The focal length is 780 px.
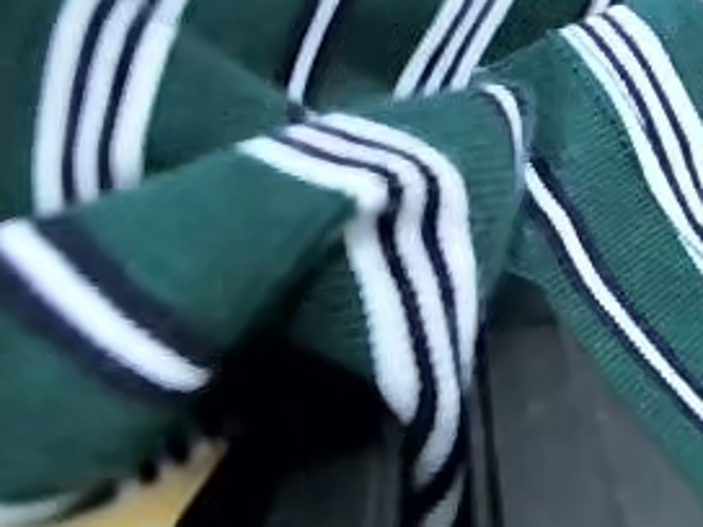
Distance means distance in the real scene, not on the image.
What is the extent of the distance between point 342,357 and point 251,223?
0.044ft

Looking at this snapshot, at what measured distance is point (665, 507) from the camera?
6.0cm

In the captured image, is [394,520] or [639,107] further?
[639,107]

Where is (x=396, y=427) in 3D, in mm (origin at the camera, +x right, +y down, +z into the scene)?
(4, 13, 65)

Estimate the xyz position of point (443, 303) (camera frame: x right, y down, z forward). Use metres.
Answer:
(0.008, 0.003, 0.068)

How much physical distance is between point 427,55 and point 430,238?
0.191 feet

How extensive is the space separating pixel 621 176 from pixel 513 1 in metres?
0.04

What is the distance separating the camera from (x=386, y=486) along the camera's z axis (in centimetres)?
6.2

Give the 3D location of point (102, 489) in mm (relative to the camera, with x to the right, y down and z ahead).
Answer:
(-23, 21, 82)

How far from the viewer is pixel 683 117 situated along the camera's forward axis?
120 mm

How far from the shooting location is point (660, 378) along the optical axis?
0.383ft

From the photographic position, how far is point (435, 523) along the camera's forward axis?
0.221ft

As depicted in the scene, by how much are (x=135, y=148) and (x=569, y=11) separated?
0.07m

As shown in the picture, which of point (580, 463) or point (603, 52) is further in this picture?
point (603, 52)

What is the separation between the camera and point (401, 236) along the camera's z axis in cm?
6.8

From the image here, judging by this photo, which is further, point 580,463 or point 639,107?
point 639,107

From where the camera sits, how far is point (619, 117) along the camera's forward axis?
0.12m

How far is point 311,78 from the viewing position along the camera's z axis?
114 mm

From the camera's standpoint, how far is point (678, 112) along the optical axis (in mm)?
120
